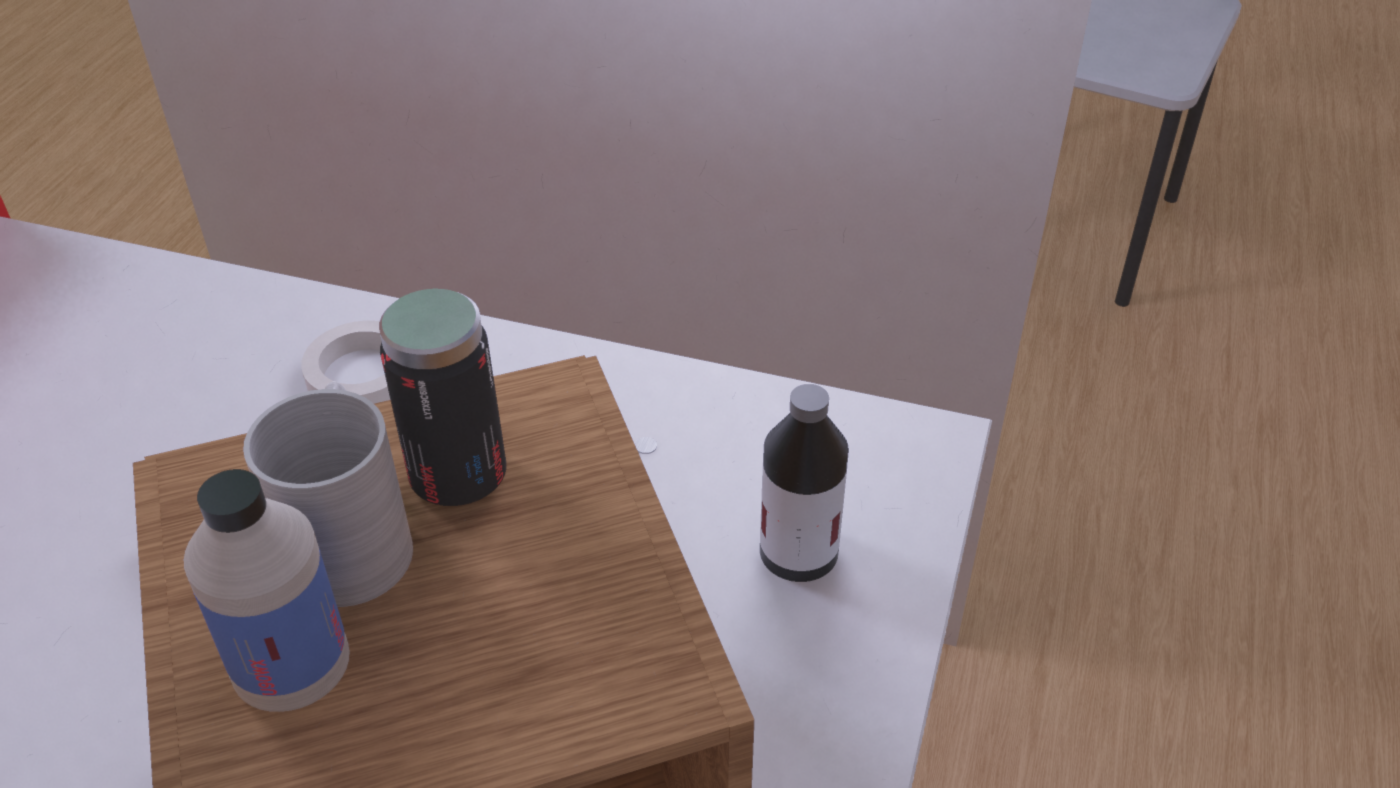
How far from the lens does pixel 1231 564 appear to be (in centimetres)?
215.1

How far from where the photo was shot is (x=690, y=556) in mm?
1163

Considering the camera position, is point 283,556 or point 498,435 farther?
point 498,435

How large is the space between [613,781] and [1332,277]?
7.165ft

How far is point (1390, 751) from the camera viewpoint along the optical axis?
1908 mm

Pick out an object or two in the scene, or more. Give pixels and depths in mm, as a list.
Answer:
- bottle (265, 595): 669 mm
- jar (443, 396): 768 mm

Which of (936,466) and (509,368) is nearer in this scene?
(936,466)

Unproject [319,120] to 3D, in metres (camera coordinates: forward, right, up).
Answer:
(1.718, -0.480, 0.345)

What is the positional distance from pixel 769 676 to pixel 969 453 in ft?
1.02

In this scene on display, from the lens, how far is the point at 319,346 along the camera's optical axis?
132.5 cm

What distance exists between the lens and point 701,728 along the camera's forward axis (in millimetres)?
724

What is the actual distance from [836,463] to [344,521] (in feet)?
1.44

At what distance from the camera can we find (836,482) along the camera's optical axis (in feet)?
3.51

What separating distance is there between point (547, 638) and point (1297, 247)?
239.5 cm

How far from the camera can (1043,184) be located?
4.814ft

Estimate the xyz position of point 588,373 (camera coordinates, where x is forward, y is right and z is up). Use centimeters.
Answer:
(92.5, -7.6, 1.4)

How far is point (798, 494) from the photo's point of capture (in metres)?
1.07
